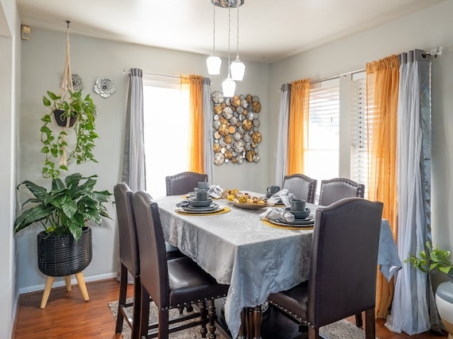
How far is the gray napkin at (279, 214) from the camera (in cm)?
226.2
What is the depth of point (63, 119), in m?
3.322
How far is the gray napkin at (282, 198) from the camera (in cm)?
277.3
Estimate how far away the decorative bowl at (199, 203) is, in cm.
255.5
